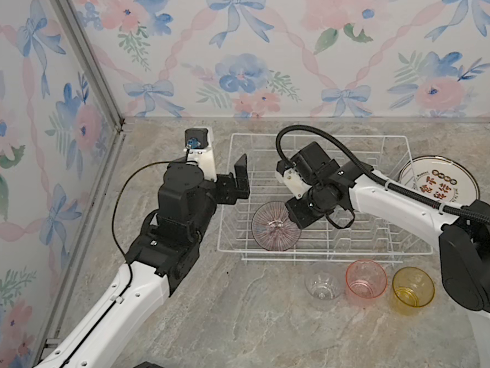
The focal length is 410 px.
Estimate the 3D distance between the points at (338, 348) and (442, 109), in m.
0.775
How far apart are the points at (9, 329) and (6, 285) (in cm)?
8.9
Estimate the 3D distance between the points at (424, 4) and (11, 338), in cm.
114.3
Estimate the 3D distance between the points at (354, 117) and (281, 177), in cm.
47.3
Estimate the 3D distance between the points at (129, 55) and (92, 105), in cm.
18.3
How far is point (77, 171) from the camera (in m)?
1.065
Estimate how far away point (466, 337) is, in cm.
84.5
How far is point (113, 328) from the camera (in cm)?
47.0
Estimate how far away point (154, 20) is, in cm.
101.5
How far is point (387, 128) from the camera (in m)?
1.215
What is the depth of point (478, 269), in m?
0.538
